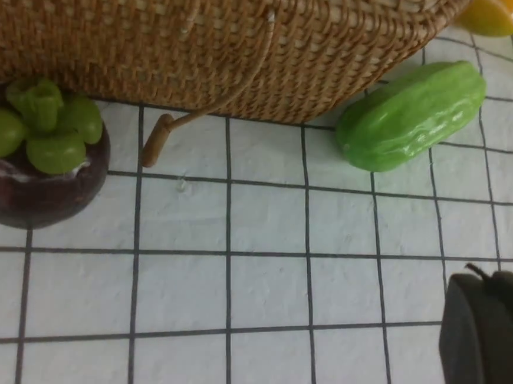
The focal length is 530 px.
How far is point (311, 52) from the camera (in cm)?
23.9
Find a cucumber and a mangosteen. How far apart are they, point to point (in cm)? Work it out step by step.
Cucumber: at (413, 116), depth: about 31.7 cm
Mangosteen: at (26, 154), depth: about 21.1 cm
Offset in the image plane: about 18.2 cm
Depth offset = 31.7 - 21.1 = 10.6 cm
Distance = sqrt(offset in the image plane^2 + depth offset^2) = sqrt(18.2^2 + 10.6^2) = 21.1 cm
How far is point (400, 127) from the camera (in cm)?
31.3
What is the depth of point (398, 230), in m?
0.347
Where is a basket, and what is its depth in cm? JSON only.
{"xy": [188, 30], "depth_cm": 21.3}
